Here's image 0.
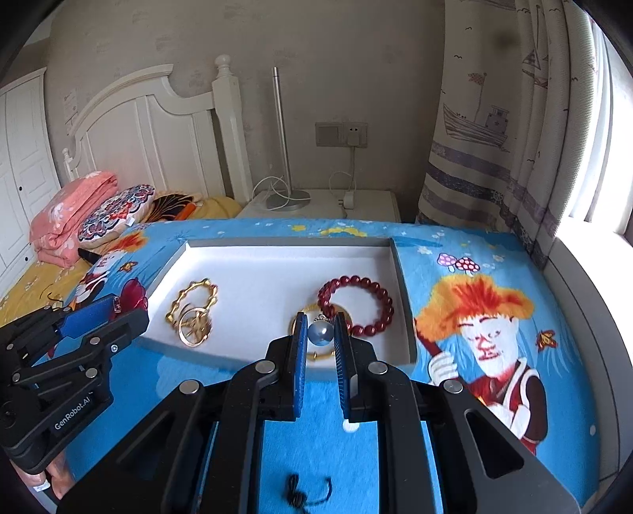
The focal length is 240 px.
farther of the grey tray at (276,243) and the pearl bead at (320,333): The grey tray
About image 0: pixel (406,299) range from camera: 21.5 centimeters
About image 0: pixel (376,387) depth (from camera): 6.6 centimeters
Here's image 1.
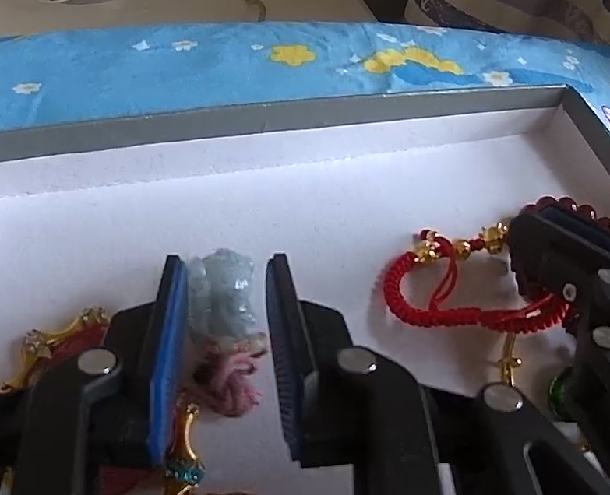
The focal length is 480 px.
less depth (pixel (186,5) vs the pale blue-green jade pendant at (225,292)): The pale blue-green jade pendant at (225,292)
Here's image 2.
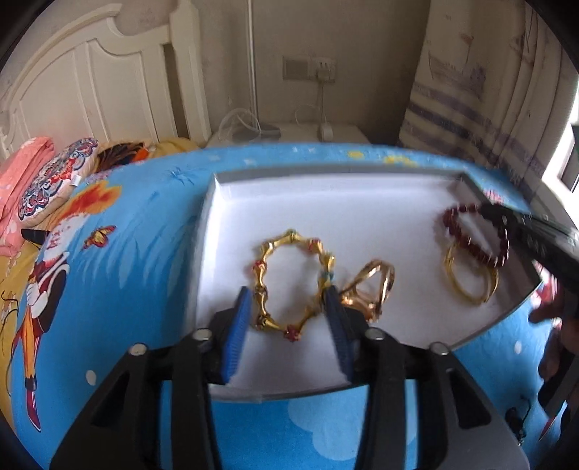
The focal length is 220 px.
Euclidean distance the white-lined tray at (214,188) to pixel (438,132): 54.1 centimeters
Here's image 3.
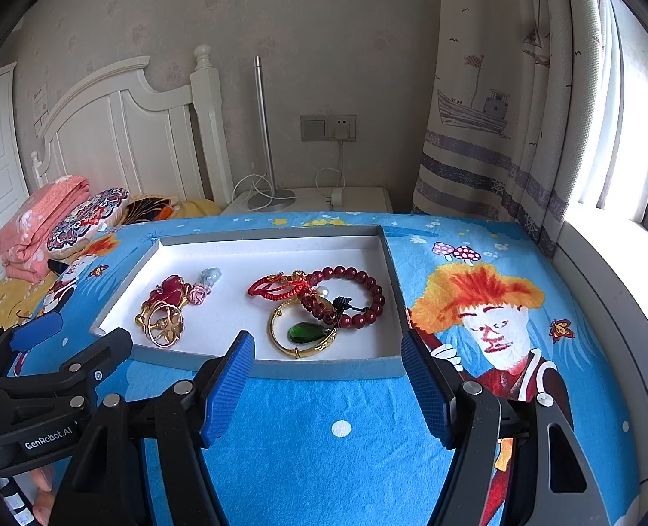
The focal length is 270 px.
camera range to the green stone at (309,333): 20.5 centimeters
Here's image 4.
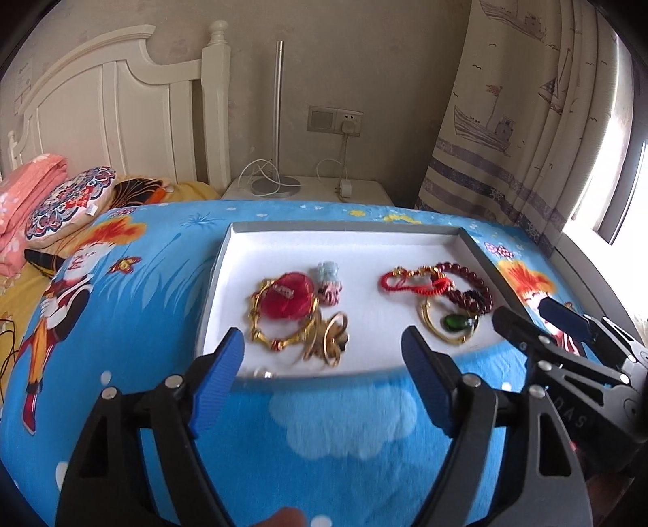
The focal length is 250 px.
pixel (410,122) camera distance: 70.9 centimeters
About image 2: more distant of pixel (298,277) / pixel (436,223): Pixel (436,223)
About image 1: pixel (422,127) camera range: 19.5 centimeters
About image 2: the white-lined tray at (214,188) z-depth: 17.4 centimeters
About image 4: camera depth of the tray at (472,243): 27.4 centimeters
